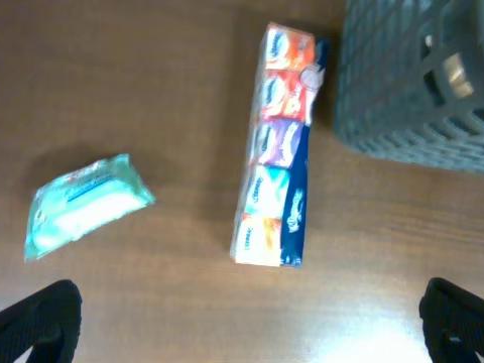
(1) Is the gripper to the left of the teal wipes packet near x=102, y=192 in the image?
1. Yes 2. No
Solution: 2
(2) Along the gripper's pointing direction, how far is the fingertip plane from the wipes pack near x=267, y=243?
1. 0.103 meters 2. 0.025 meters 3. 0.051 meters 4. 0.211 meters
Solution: 4
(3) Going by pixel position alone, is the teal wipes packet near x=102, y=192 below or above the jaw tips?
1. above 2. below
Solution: 1
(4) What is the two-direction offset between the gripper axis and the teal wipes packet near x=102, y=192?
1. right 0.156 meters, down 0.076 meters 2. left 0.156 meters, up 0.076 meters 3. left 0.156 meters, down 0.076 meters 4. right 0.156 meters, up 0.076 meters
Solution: 3
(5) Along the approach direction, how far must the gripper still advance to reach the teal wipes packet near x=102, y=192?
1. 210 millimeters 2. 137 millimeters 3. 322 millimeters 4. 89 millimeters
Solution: 1
